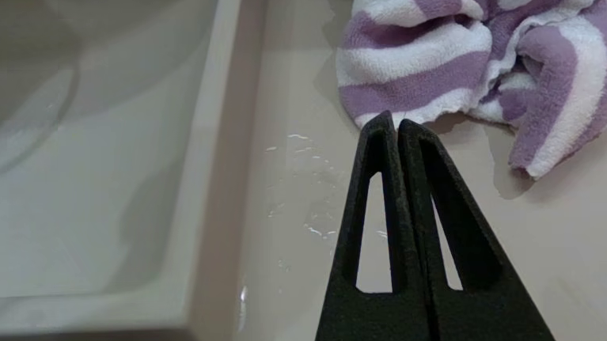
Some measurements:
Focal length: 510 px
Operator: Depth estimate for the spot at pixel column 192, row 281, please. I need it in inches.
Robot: 8.4 in
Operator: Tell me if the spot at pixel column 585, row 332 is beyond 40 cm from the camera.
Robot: no
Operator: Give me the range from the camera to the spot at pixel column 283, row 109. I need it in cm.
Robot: 33.0 cm
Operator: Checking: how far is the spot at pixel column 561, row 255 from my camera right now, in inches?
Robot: 9.9 in
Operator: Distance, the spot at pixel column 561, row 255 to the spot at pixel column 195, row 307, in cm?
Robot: 18.0 cm
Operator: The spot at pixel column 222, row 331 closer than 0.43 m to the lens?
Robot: yes
